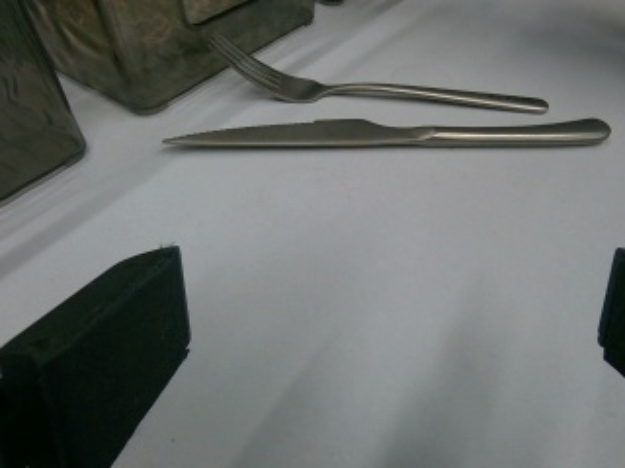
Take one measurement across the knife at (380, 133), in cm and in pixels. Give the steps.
Physical size ≈ 21.8 cm
Edge pixels: (198, 133), (608, 133)
Size in the image = 608 - 198 = 410 px
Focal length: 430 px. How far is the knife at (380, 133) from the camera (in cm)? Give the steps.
Depth = focal length · physical size / size in the image = 430 · 21.8 / 410 = 22.9 cm
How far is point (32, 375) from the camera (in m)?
0.052
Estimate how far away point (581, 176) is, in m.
0.219
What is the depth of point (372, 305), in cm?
15.8
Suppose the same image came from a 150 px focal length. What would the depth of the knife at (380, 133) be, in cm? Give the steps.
Depth = focal length · physical size / size in the image = 150 · 21.8 / 410 = 8.0 cm
